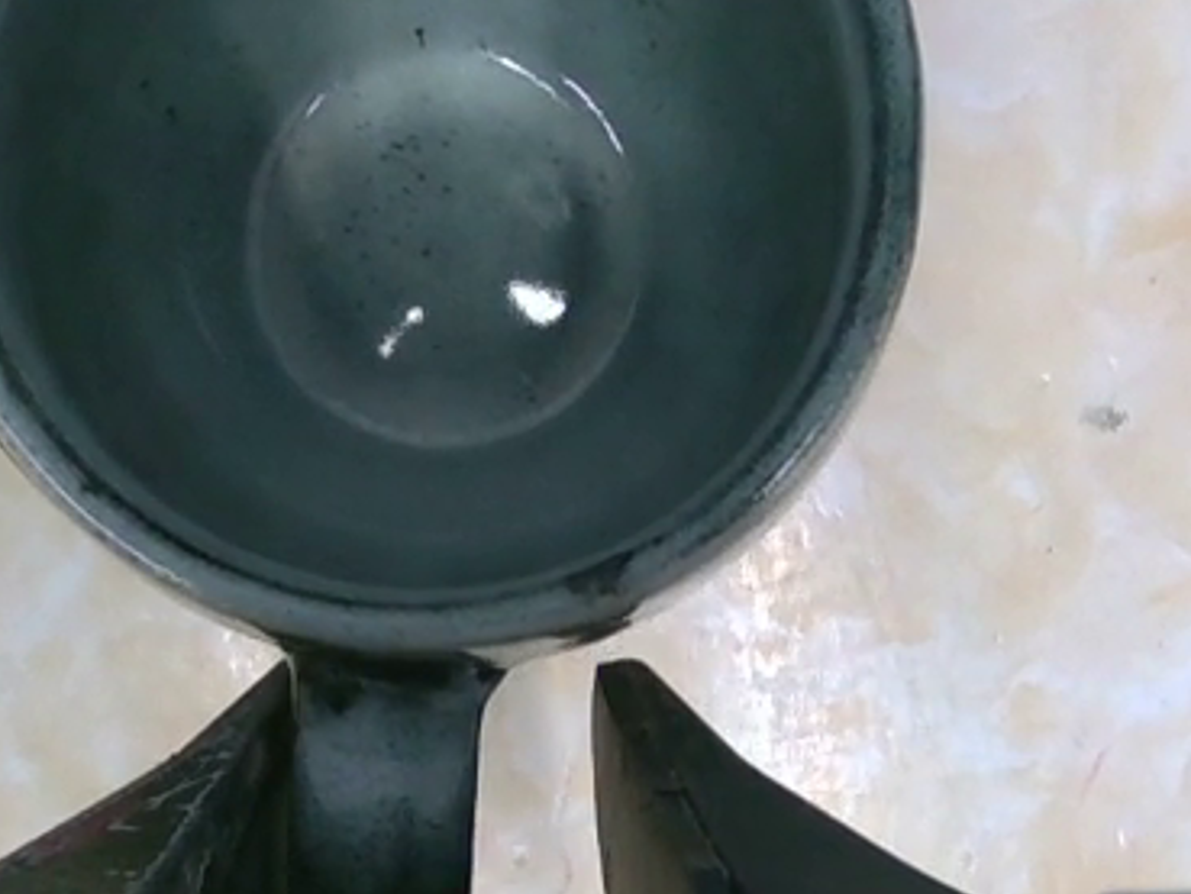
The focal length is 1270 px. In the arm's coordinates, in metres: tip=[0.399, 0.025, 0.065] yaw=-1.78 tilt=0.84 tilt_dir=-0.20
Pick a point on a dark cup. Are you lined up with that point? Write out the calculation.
Dark cup: at (411, 130)
Going straight down, the gripper lands at: (461, 682)
Gap right in the image ≈ -0.005 m
Gap up in the image ≈ 0.057 m
Image right, in the arm's axes = (cos(yaw), sin(yaw)) = (cos(-1.78), sin(-1.78)) = (-0.208, -0.978)
Image up, in the arm's axes = (-sin(yaw), cos(yaw)) = (0.978, -0.208)
Move = gap right * image right + gap up * image up = -0.005 * (-0.208, -0.978) + 0.057 * (0.978, -0.208) = (0.057, -0.007) m
Target = tip + move = (0.399, 0.025) + (0.057, -0.007) = (0.456, 0.018) m
Distance to move = sqrt(0.057^2 + (-0.007)^2) = 0.057 m
Lined up (within 0.02 m)? 0.057 >= 0.02, so no
